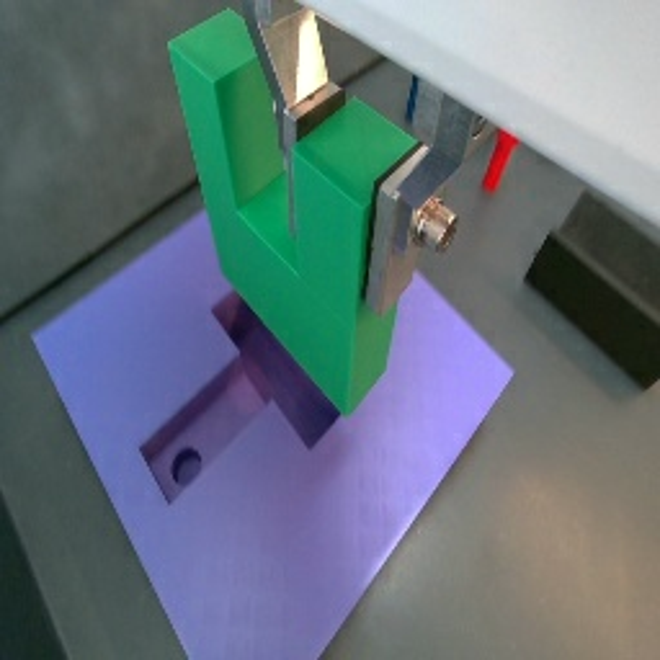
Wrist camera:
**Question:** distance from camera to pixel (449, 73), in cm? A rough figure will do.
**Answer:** The depth is 7 centimeters.

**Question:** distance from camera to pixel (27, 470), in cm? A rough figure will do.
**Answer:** The depth is 28 centimeters.

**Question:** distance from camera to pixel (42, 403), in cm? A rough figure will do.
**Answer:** The depth is 30 centimeters.

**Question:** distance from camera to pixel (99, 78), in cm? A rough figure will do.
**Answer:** The depth is 35 centimeters.

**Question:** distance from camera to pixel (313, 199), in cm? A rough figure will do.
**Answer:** The depth is 13 centimeters.

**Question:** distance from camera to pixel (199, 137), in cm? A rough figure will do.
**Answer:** The depth is 17 centimeters.

